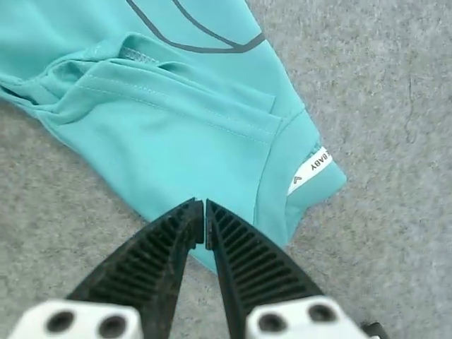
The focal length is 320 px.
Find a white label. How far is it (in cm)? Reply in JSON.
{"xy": [310, 169], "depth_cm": 19.2}
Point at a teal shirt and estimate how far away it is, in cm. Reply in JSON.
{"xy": [176, 106], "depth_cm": 18.3}
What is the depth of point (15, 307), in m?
0.182
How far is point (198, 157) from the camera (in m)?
0.188
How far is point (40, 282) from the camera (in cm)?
18.4
